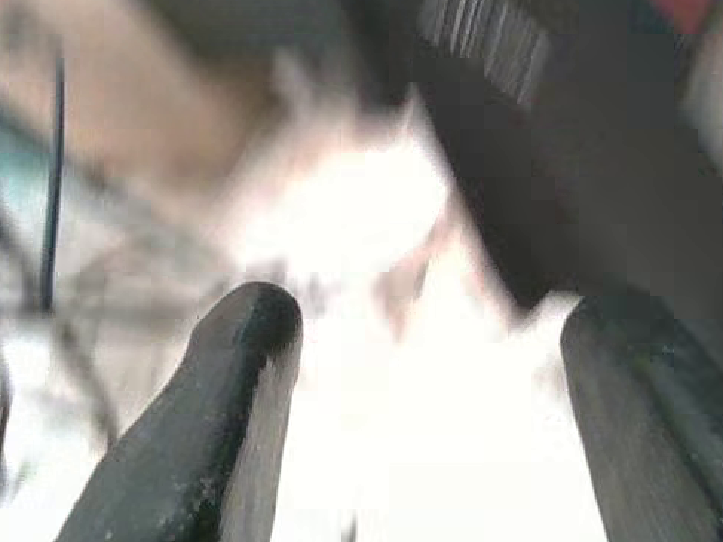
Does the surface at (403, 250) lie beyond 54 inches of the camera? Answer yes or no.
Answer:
No.
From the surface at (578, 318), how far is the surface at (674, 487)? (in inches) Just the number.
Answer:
1.5
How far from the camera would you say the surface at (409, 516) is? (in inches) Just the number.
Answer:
31.0
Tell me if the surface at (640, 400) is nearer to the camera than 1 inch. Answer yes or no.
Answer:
No.
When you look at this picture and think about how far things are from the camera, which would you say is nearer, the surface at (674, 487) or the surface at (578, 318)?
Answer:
surface at (674, 487)
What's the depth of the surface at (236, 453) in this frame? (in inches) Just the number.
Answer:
2.4
